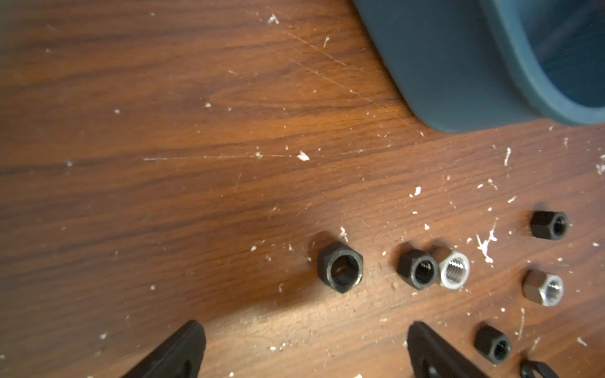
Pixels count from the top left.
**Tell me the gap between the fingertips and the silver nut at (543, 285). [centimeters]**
~19.7 cm

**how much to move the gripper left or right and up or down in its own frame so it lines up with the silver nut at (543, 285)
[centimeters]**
right: 18.5 cm / down: 3.6 cm

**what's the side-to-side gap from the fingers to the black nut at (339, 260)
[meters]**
right: 0.021 m

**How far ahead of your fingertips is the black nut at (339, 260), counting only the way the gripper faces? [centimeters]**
~3.6 cm

